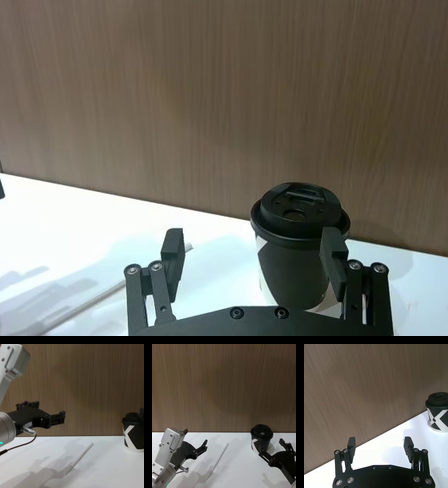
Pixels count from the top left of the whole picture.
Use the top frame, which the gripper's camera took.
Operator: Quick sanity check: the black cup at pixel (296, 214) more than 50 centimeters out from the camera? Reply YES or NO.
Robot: NO
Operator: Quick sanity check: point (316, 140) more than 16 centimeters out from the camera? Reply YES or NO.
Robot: YES
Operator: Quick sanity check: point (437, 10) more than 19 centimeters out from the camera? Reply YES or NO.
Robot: YES
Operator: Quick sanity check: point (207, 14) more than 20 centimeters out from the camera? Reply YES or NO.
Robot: YES
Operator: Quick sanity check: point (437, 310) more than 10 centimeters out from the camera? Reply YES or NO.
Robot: YES
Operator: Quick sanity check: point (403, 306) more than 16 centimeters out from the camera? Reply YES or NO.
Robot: YES
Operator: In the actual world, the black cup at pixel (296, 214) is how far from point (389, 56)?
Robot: 20.1 centimeters
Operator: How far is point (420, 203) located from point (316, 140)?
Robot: 14.4 centimeters
